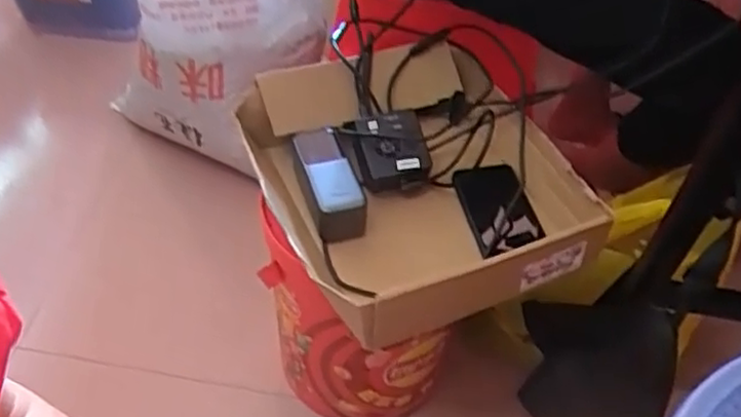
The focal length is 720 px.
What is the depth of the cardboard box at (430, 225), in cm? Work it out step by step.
Opposite edges: (288, 240), (545, 134)
Physical size ≈ 31.4 cm
Size in the image = √((545 − 288)² + (240 − 134)²) = 278 px
Distance = focal length × physical size / size in the image = 720 × 31.4 / 278 = 81.3 cm
